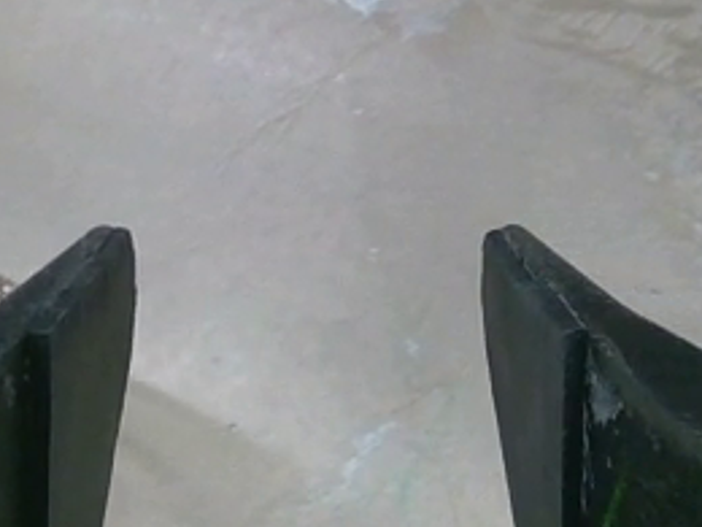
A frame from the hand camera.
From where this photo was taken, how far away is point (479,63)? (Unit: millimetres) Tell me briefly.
Roughly 301 millimeters.
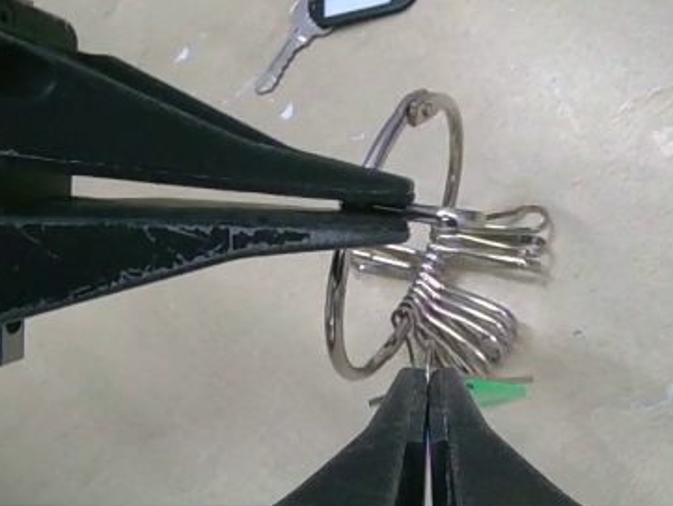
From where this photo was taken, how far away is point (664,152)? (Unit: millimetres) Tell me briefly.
Roughly 228 millimeters.
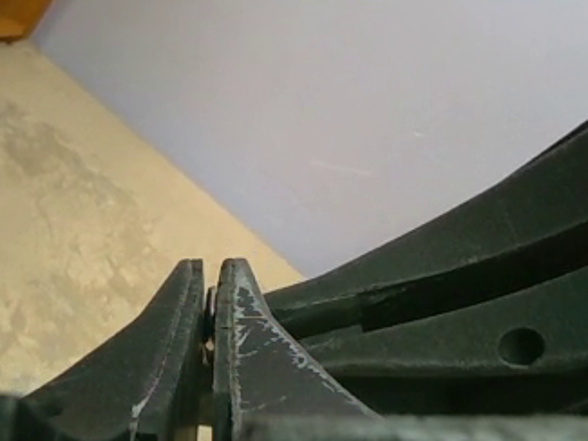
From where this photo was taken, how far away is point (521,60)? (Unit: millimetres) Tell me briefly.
Roughly 634 millimeters.
